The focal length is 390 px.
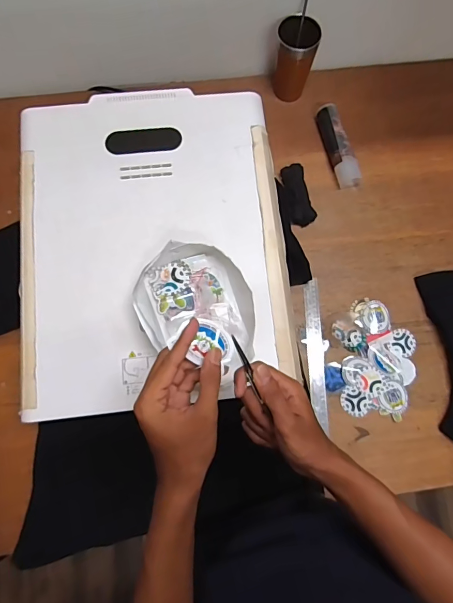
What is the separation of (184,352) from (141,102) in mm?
487

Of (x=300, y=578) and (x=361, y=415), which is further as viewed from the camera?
(x=361, y=415)

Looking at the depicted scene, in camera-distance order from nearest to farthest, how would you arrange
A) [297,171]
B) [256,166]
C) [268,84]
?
[256,166] → [297,171] → [268,84]

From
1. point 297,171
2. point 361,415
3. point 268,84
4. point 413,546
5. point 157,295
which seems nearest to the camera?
point 413,546

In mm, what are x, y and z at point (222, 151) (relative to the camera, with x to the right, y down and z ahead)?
(-7, -246, 629)

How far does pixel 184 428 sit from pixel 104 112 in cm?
54.8

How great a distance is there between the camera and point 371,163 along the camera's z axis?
816mm

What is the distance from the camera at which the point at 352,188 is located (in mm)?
794

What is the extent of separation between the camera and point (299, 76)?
30.36 inches

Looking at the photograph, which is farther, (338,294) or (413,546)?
(338,294)

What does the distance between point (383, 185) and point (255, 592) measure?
746mm

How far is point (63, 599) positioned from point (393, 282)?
1491 millimetres

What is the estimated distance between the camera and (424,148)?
33.17 inches

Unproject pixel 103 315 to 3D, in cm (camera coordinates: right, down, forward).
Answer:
(-18.2, 2.1, 57.8)

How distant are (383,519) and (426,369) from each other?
0.42 m

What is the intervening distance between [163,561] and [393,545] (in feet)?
0.74

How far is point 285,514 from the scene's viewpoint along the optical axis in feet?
1.70

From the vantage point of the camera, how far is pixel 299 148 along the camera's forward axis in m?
0.82

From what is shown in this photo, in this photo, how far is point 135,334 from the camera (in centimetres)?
57.1

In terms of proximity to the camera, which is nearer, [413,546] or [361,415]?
[413,546]

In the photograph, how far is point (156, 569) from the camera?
1.121ft

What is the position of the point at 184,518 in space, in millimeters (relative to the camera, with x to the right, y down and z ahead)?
(-37, 197, 352)

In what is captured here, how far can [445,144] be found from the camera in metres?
0.84
